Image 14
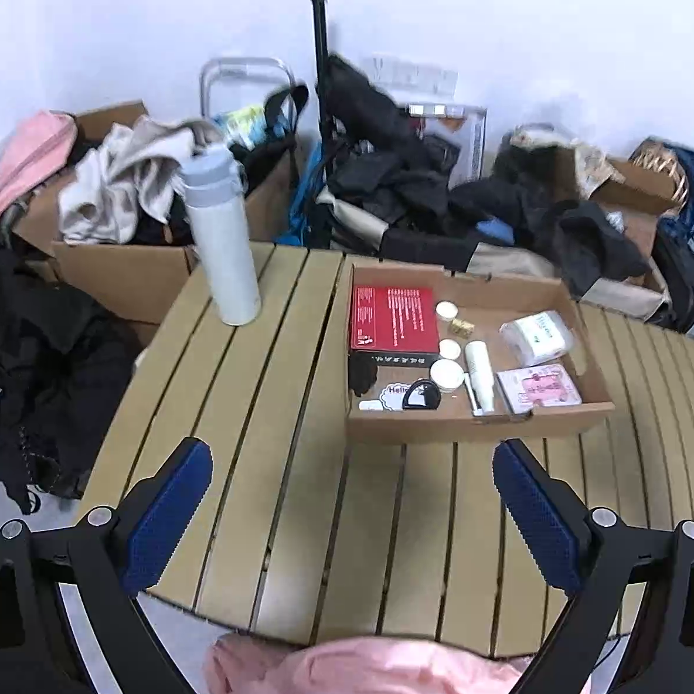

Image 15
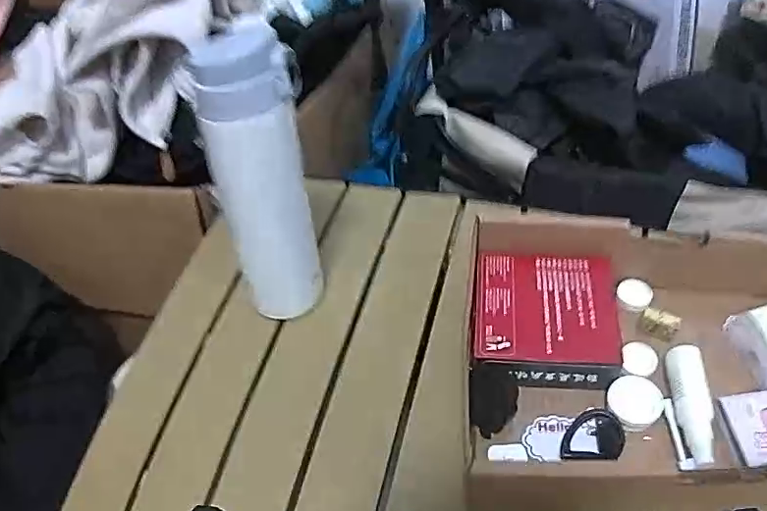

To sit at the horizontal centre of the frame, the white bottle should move left.
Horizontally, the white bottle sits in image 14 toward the right.
